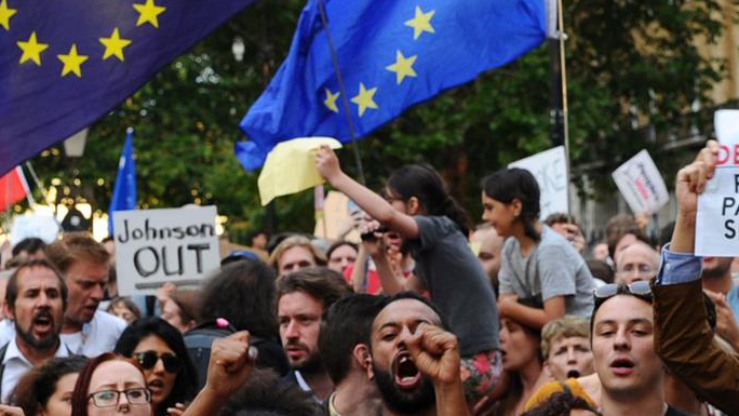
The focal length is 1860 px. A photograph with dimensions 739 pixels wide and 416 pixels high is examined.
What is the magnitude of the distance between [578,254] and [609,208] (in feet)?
186

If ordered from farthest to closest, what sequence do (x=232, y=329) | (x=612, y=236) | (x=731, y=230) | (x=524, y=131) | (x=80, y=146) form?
(x=524, y=131) > (x=80, y=146) > (x=612, y=236) > (x=232, y=329) > (x=731, y=230)

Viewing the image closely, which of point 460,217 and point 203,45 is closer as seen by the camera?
point 460,217

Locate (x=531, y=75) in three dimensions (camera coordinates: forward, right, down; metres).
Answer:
(31.06, 2.69, -2.22)

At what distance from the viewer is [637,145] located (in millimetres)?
35536

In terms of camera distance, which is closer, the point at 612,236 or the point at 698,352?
the point at 698,352

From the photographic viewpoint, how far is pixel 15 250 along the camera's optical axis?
13467mm

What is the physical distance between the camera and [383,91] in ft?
36.9

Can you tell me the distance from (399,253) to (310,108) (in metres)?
3.54

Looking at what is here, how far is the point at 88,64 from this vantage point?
8832 millimetres

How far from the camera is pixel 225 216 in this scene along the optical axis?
3574 cm

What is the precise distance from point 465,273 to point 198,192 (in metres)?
26.7

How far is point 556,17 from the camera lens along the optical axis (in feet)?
36.8

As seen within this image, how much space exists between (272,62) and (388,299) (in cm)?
2878

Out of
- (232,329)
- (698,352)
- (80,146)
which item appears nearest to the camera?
(698,352)

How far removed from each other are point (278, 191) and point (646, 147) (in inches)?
1059

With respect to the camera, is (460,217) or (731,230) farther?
(460,217)

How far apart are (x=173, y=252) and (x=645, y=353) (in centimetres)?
515

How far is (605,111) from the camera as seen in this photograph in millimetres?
32624

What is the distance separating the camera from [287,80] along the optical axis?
456 inches

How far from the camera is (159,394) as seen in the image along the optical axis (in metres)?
6.57

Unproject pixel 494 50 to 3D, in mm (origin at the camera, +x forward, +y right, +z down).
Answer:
(11131, 745, -943)

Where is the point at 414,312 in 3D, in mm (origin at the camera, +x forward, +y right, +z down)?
(6068, 146, 342)
